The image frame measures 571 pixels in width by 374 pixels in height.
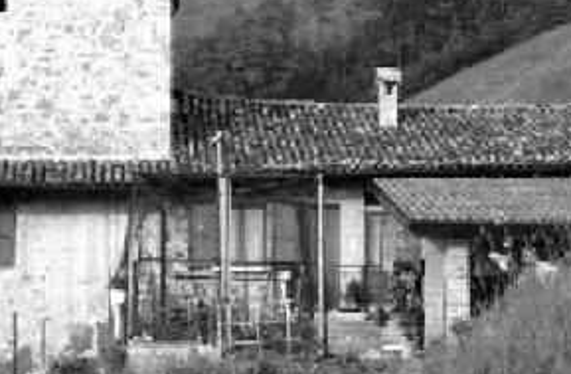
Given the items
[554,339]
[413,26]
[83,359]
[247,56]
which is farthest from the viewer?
[413,26]

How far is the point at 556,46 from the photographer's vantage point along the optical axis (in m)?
59.8

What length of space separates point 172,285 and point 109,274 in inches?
48.4

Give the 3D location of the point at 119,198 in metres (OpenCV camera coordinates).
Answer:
(-3.05, 0.22, 20.66)

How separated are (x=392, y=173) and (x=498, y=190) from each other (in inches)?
79.7

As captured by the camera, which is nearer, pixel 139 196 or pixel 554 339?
pixel 554 339

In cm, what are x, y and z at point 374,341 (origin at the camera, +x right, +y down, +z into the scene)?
(144, 253, 1884)

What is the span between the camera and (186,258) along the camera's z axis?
2056 centimetres

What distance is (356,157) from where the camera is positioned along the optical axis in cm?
2133

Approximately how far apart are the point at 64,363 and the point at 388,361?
4.71 meters

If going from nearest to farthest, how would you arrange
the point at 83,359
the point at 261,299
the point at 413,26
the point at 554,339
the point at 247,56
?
1. the point at 554,339
2. the point at 83,359
3. the point at 261,299
4. the point at 247,56
5. the point at 413,26

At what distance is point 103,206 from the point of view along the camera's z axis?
67.6 feet

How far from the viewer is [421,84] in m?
65.2

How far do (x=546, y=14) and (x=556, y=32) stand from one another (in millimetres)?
5164

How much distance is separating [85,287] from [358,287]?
4.96 metres

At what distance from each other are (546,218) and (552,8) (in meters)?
52.3

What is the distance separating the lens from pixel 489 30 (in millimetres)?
67805

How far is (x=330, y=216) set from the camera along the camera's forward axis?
21.3m

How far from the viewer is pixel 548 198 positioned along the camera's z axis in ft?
64.6

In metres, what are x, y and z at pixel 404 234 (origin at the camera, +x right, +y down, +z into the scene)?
(2.16, 0.87, 21.09)

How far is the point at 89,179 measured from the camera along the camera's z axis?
20061mm

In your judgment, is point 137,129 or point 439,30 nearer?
point 137,129

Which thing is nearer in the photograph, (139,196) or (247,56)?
(139,196)
